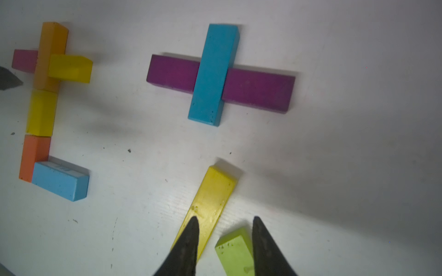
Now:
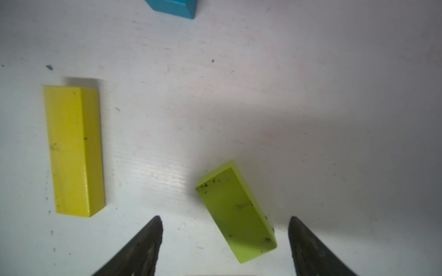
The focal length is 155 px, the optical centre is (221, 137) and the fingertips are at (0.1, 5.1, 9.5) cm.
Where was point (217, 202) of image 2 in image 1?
[230, 263]
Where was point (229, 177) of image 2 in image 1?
[240, 243]
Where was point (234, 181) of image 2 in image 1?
[243, 247]
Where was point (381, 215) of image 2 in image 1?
out of view
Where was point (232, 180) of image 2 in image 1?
[242, 246]
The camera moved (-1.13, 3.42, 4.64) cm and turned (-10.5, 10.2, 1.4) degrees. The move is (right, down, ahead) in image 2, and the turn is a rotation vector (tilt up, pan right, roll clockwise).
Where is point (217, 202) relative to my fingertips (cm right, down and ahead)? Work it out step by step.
Same point in image 1: (230, 263)
Lens distortion: small, but non-square pixels can throw off triangulation
Estimated depth ≈ 10.0 cm
Right of the camera ≈ -0.3 cm
Down from the camera ≈ 4.0 cm
From the fingertips = (right, down, depth) - fingertips = (-0.3, 4.0, 10.0) - (0.1, 5.1, 9.5) = (-0.4, -1.1, 0.5) cm
Between the fingers? maybe
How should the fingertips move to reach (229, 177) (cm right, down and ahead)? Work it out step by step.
Same point in image 1: (240, 243)
Lens distortion: small, but non-square pixels can throw off triangulation
Estimated depth ≈ 9.7 cm
Right of the camera ≈ 0.5 cm
Down from the camera ≈ 2.3 cm
From the fingertips = (right, down, depth) - fingertips = (0.5, 2.3, 9.7) - (0.1, 5.1, 9.5) = (0.4, -2.8, 0.2) cm
Between the fingers? no
